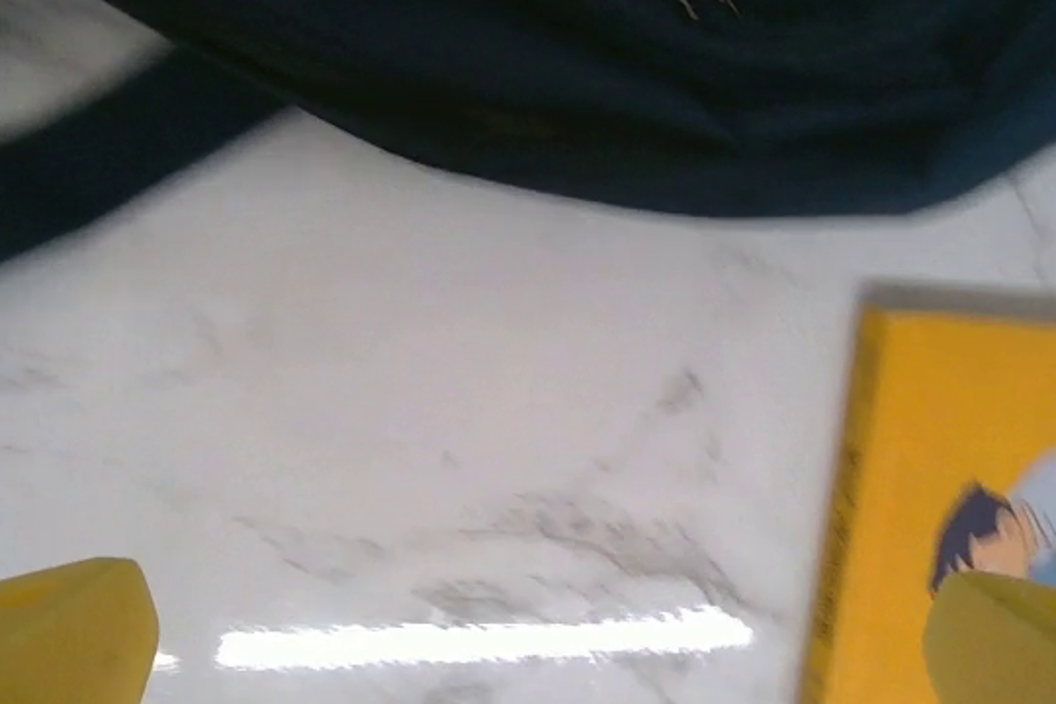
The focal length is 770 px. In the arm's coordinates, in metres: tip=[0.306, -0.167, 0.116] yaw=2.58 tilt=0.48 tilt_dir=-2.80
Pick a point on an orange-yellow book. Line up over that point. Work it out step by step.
Orange-yellow book: at (967, 491)
Where the gripper would land: (418, 478)
Offset right in the picture ≈ 0.152 m
Offset up in the picture ≈ -0.011 m
Picture right, in the arm's axes = (cos(yaw), sin(yaw)) = (cos(2.58), sin(2.58)) = (-0.846, 0.533)
Picture up, in the arm's axes = (-sin(yaw), cos(yaw)) = (-0.533, -0.846)
Move = offset right * picture right + offset up * picture up = 0.152 * (-0.846, 0.533) + (-0.011) * (-0.533, -0.846) = (-0.123, 0.090) m
Target = tip + move = (0.306, -0.167) + (-0.123, 0.090) = (0.183, -0.077) m
Length of the move = sqrt((-0.123)^2 + 0.090^2) = 0.152 m
Lined up to begin with (within 0.02 m)? 0.152 >= 0.02, so no
